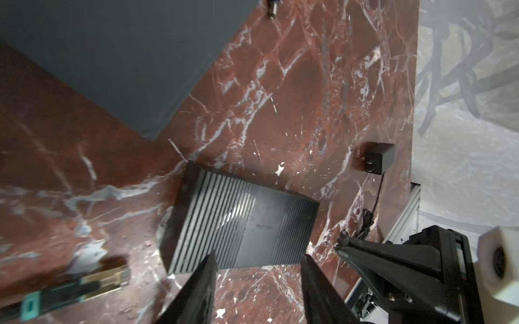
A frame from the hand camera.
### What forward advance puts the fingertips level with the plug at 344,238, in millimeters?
70

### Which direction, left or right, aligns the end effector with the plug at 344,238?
right

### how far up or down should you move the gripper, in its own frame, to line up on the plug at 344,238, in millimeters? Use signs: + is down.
61

